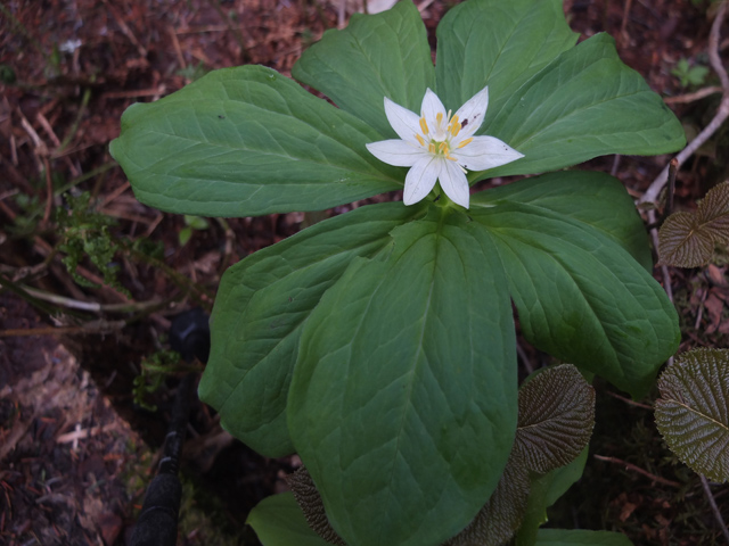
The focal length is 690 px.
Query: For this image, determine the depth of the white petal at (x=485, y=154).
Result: 34.6 centimetres
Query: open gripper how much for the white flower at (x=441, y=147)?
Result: 7.8 centimetres
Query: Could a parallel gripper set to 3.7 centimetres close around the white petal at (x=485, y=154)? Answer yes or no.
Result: yes
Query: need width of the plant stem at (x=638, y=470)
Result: 0.3 centimetres
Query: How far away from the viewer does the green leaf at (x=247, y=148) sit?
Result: 35.7 centimetres
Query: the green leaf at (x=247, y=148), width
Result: 7.6 centimetres
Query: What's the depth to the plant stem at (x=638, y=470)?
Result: 40.7 centimetres
